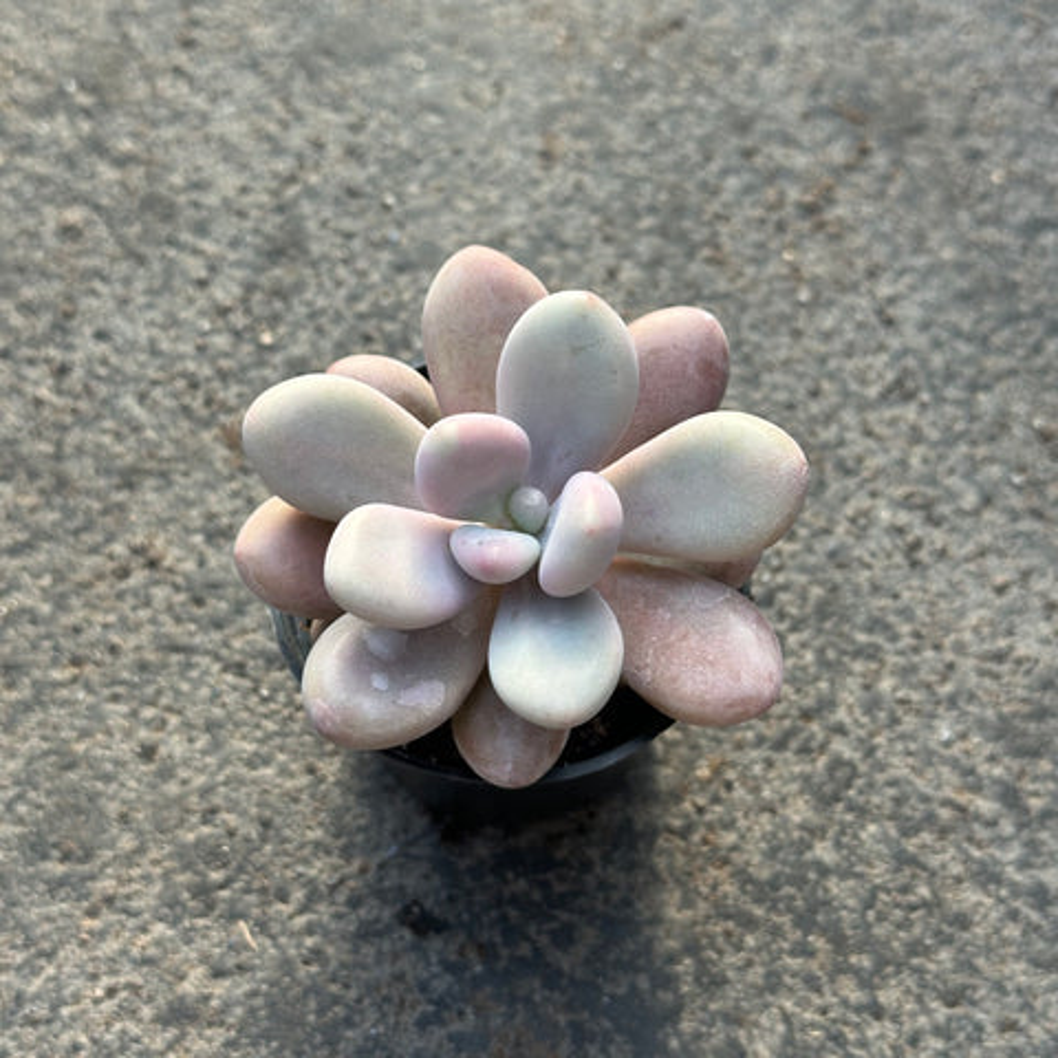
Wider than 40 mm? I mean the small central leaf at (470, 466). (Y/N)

N

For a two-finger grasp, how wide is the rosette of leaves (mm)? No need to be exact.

That'd be about 82 mm.

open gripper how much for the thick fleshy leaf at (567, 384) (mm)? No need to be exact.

Roughly 20 mm.

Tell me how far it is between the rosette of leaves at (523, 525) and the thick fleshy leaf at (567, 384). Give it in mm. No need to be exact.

About 21 mm, straight-line.

